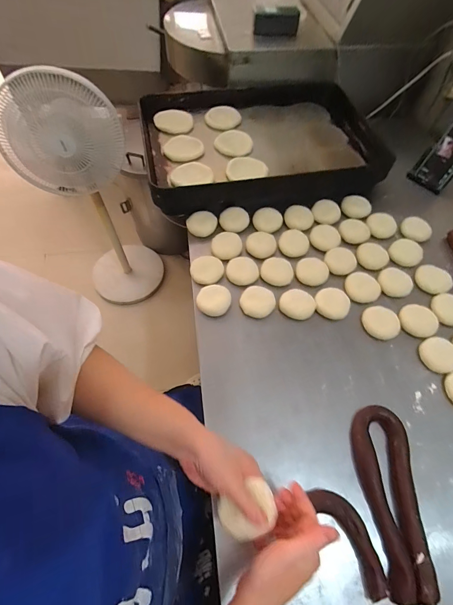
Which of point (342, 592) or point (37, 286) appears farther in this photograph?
point (342, 592)

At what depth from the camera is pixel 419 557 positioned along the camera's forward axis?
16.36 inches

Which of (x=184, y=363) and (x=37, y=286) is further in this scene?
(x=184, y=363)

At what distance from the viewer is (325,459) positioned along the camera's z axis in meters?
0.494

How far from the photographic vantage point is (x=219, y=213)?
744 mm

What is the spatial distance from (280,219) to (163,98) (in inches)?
20.02

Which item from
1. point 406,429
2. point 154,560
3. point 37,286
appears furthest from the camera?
point 406,429

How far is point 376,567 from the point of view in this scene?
41.5 centimetres

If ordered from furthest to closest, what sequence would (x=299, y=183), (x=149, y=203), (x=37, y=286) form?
(x=149, y=203) → (x=299, y=183) → (x=37, y=286)

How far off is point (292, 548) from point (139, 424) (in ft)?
0.686

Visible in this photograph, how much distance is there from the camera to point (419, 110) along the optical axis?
100.7 centimetres

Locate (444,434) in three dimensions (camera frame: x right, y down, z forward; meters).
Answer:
(0.363, 0.220, 0.516)

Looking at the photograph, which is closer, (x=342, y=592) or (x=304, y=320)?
(x=342, y=592)

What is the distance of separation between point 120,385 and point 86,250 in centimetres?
149.5

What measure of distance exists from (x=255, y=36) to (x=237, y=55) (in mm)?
100

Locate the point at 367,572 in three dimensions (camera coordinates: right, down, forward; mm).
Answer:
(189, 360, 414)

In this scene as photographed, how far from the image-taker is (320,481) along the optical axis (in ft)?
1.568

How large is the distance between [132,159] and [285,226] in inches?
32.36

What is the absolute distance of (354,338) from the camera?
59.4 centimetres

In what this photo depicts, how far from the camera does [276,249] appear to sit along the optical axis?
0.701 metres

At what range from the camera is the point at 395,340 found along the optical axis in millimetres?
598

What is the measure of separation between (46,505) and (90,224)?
1.514m

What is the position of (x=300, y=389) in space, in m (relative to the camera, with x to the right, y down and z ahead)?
(0.132, 0.155, 0.554)
